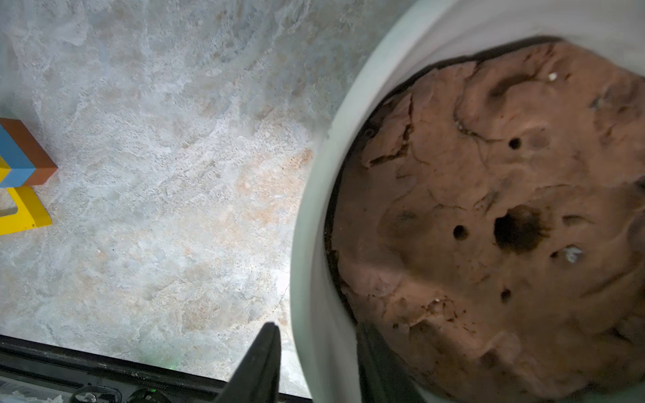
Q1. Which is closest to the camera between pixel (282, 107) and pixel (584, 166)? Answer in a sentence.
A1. It looks like pixel (584, 166) is nearer.

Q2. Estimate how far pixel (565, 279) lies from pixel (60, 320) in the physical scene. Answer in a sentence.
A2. I get 20.5 in.

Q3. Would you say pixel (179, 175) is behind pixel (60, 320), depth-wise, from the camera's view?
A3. No.

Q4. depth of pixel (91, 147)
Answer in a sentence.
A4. I'd say 10.1 in.

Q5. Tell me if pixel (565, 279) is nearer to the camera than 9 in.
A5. Yes.

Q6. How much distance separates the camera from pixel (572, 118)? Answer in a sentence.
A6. Its depth is about 3.7 in.

